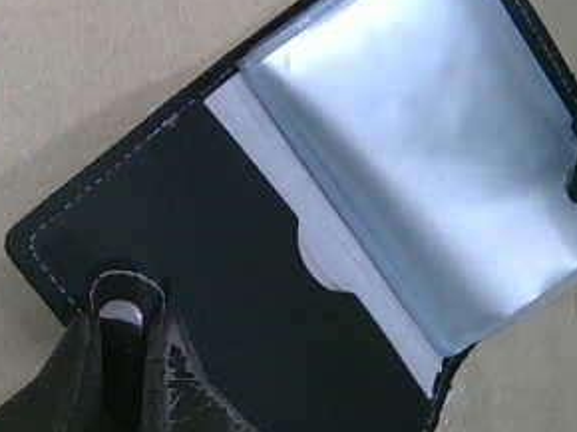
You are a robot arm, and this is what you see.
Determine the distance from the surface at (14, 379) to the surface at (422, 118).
0.117 m

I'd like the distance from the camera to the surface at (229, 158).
0.178 m

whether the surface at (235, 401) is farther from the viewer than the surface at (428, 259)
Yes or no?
No

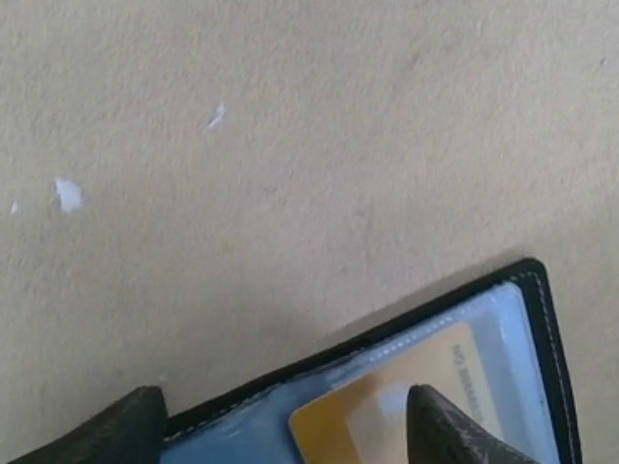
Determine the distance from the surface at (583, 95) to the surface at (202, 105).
0.111 m

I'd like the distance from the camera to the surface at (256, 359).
0.158 m

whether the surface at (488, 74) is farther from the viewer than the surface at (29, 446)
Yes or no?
Yes

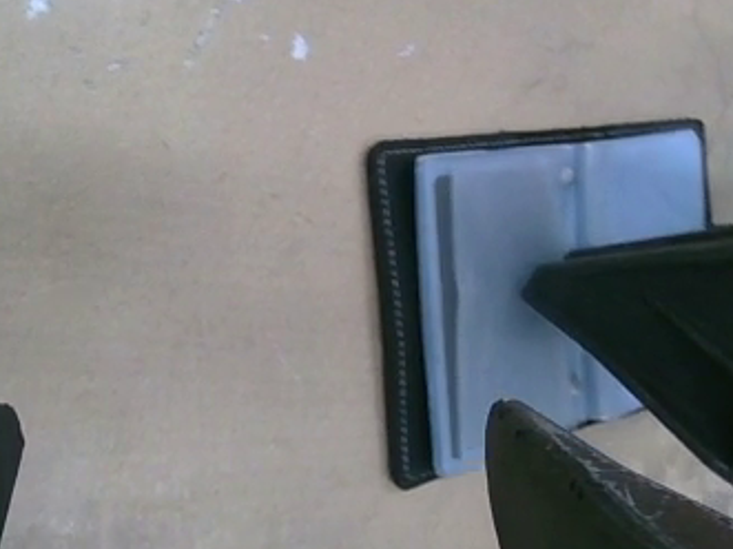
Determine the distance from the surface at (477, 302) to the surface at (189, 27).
0.118 m

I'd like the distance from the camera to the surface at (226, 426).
0.230 m

